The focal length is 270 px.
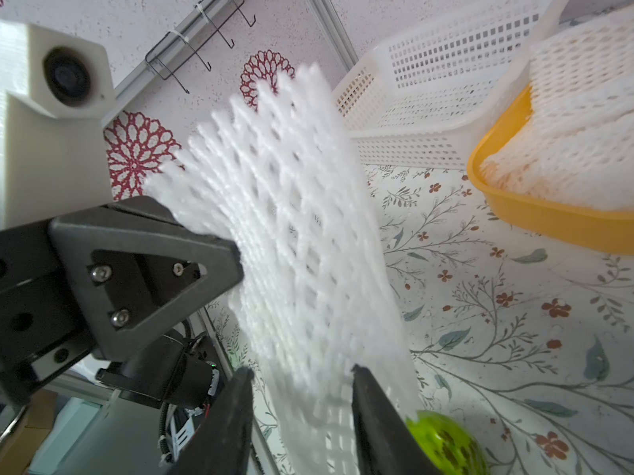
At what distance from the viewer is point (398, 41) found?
0.53 meters

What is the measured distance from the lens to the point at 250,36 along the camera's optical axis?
625 mm

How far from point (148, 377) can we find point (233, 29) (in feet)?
2.22

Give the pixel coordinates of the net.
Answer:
(296, 246)

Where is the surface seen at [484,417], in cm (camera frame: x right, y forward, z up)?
(13.5, 22.5, -13.5)

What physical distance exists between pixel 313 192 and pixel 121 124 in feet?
2.09

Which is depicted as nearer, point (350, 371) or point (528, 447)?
point (350, 371)

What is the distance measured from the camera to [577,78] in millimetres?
248

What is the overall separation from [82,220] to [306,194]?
0.09 meters

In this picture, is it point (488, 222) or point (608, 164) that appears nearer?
point (608, 164)

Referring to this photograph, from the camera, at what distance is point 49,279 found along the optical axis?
0.327 ft

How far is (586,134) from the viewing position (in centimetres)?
22.8

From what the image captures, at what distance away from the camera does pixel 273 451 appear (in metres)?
0.31

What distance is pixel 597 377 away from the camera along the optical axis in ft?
0.67

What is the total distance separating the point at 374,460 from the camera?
6.9 centimetres

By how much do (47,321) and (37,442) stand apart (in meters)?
0.83

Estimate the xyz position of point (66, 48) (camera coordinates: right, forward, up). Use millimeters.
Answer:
(-98, 97, 69)

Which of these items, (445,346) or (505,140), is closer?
(445,346)
